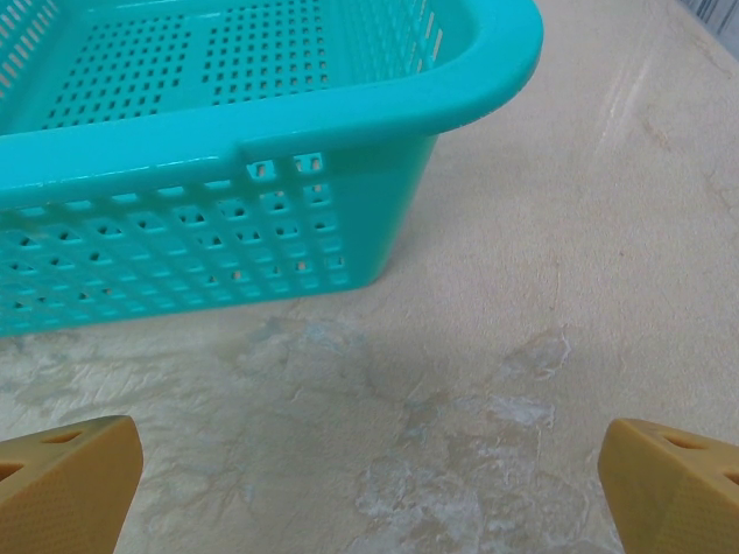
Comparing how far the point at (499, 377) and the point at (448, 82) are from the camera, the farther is the point at (499, 377).
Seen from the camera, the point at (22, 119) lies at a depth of 26 cm.
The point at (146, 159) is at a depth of 8 cm.
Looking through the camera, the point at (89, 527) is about 8 cm away.
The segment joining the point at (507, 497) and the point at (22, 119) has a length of 31 cm.
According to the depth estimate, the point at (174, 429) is 16 cm from the camera.
